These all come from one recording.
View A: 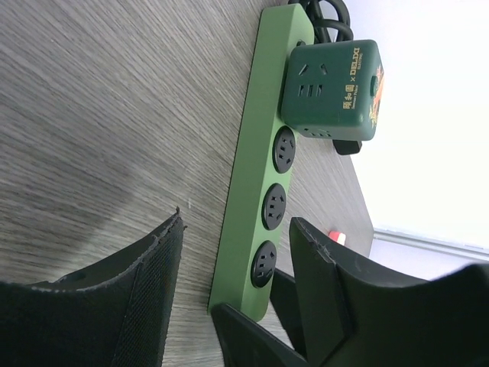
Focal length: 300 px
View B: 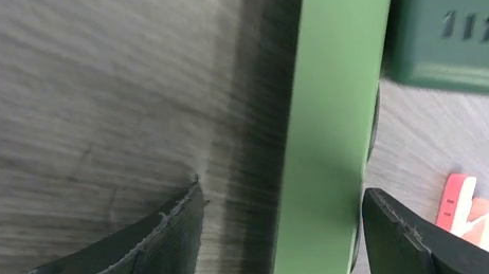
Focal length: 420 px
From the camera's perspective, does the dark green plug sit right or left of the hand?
Right
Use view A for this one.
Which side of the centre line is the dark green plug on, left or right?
Right
